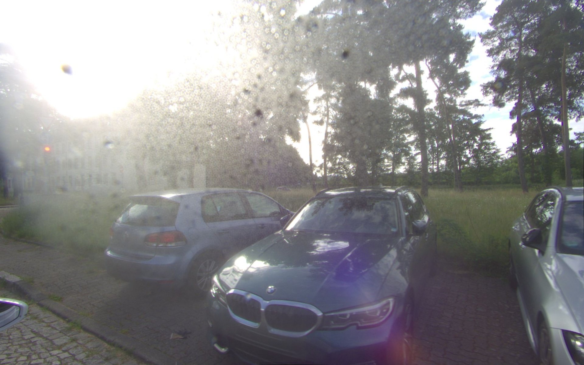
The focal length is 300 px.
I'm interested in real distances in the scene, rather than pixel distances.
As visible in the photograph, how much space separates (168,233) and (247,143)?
2067cm

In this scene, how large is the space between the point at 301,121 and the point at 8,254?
289 inches

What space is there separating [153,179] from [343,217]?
57211 millimetres

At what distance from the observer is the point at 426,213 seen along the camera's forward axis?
4886 mm

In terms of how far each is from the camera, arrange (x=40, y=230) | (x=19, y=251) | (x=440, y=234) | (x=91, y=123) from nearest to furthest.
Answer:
(x=440, y=234) → (x=19, y=251) → (x=40, y=230) → (x=91, y=123)

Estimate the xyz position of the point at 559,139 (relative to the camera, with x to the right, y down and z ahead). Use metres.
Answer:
(36.77, -6.46, 41.16)

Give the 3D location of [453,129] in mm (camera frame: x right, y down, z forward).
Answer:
(24036, -8399, 44553)

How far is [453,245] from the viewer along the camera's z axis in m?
5.05

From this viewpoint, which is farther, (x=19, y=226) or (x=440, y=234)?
(x=19, y=226)

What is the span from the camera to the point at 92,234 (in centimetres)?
668

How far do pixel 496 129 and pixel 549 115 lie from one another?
21.6ft

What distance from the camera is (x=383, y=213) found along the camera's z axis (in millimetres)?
4266

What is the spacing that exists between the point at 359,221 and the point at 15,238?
983cm

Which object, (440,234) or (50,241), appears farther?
(50,241)

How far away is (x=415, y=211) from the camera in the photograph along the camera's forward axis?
408 centimetres

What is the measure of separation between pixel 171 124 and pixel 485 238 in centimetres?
3015

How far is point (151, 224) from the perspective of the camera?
389cm

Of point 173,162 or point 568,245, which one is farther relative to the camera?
point 173,162

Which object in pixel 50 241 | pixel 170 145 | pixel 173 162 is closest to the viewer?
pixel 50 241

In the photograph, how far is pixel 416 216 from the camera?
12.7 ft

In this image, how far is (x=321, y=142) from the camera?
5331 centimetres

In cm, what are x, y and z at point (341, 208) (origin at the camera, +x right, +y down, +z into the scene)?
(75, 31, 460)

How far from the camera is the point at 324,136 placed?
5057 cm
